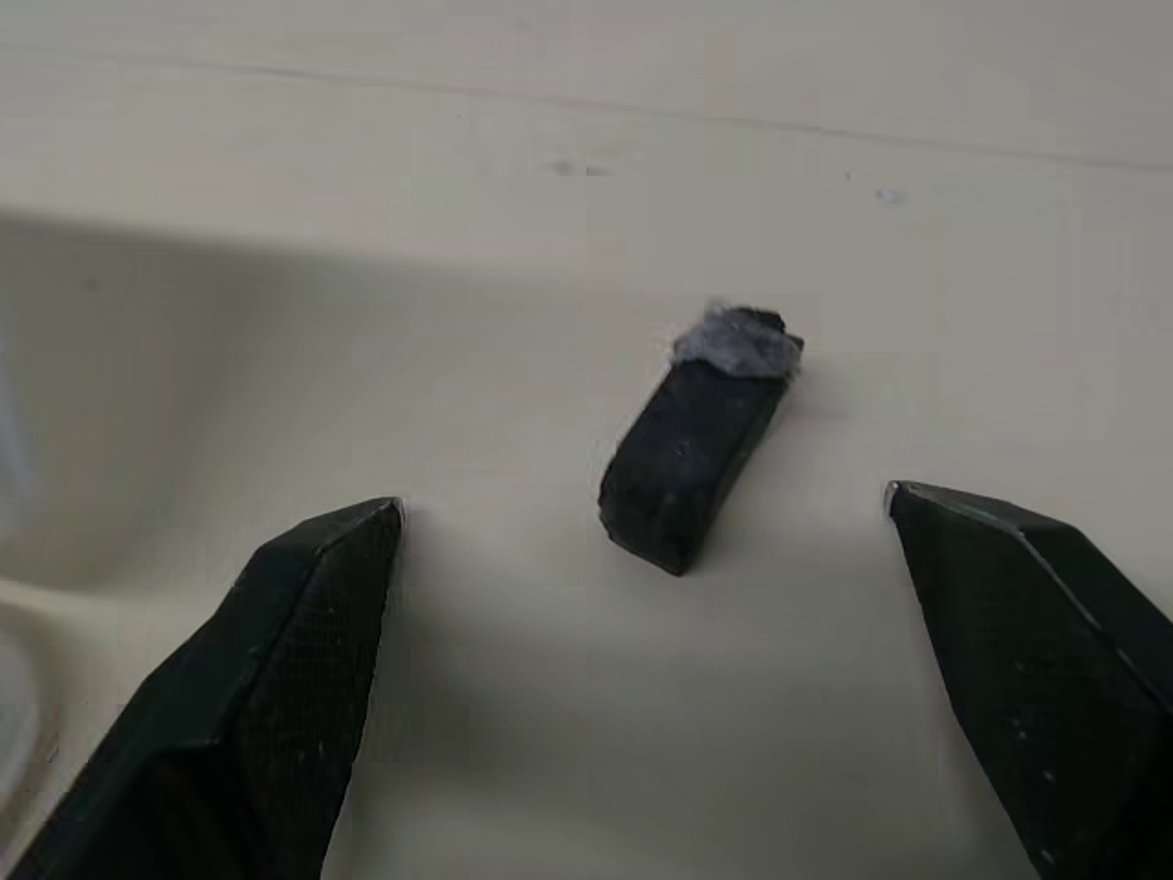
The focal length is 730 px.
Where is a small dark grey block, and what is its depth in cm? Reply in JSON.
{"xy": [695, 448], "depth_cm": 9.2}
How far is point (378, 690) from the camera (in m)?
0.09
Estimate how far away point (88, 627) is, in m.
0.10
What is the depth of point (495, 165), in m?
0.15
